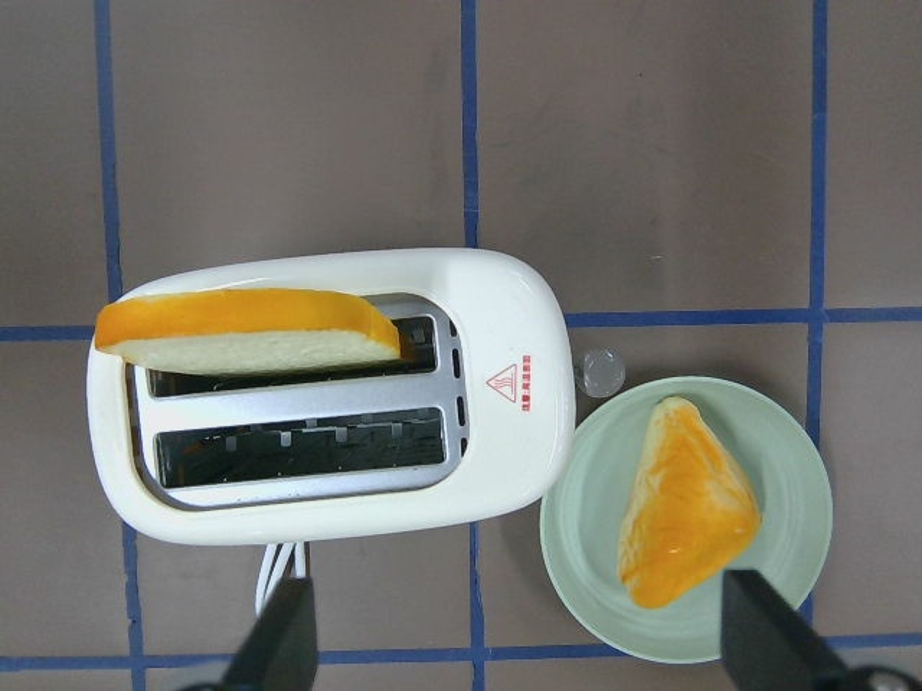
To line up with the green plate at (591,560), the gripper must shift right.
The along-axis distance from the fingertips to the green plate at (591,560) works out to 0.299 metres.
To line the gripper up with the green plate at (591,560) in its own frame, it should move 0.077 metres to the right and 0.127 metres down.
